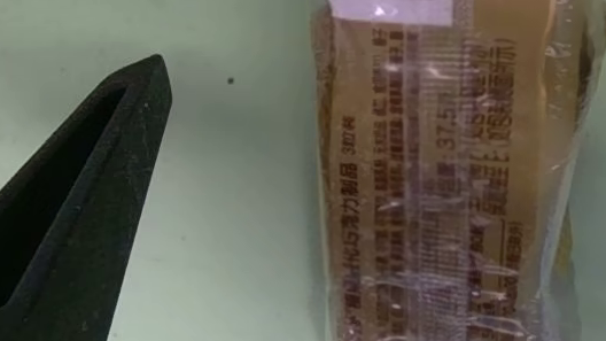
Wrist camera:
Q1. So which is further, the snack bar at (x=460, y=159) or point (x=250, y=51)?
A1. point (x=250, y=51)

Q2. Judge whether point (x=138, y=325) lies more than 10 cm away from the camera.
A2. yes

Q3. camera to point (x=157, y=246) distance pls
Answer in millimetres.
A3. 155 mm

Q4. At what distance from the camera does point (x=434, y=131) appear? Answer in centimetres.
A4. 10.0 cm

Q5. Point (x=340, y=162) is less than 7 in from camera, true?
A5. yes

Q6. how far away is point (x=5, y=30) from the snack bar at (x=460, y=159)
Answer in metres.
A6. 0.089 m

